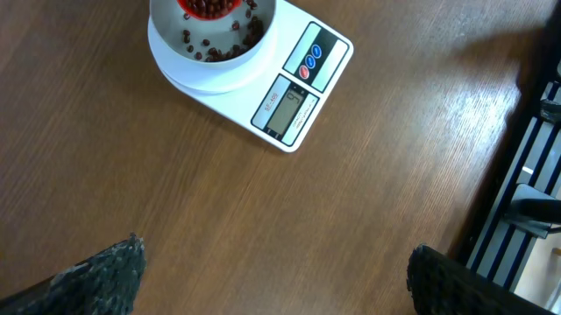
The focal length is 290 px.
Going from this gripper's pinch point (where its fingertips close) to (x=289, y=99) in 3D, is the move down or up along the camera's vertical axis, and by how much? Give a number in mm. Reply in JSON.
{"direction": "up", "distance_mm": 101}

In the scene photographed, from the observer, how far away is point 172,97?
347 millimetres

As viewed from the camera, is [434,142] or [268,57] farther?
[434,142]

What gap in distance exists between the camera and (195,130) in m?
0.344

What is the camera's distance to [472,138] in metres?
0.344

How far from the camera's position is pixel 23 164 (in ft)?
1.119

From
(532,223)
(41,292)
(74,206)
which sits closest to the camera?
(41,292)

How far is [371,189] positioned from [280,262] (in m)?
0.137

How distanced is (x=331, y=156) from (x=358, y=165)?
0.113 feet

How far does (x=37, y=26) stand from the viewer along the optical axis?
35.4 centimetres

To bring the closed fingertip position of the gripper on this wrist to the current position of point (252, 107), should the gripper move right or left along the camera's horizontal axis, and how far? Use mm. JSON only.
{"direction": "left", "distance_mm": 31}

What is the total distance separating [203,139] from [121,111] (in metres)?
0.108

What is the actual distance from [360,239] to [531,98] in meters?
0.273

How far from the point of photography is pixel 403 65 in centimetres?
35.1

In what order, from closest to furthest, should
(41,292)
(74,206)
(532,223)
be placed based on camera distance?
(41,292), (532,223), (74,206)

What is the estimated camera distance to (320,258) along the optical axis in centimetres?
33.3

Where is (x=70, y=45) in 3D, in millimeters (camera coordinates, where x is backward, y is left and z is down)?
(-352, 263, -141)

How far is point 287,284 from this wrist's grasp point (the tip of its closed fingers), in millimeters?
262

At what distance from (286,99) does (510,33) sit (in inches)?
11.73

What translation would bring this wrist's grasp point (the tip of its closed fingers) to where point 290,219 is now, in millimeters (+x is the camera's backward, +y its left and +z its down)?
(-241, -12, 39)

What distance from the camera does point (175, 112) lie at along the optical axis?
34.6 centimetres

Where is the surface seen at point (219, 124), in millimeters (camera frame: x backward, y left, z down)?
(-345, 74, -40)

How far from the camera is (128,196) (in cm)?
33.8

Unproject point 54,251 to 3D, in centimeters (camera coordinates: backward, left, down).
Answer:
(-33.3, 26.8, 11.1)

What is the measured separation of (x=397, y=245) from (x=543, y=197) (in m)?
0.166

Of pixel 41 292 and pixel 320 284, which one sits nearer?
pixel 41 292

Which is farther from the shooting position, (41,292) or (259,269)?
(259,269)
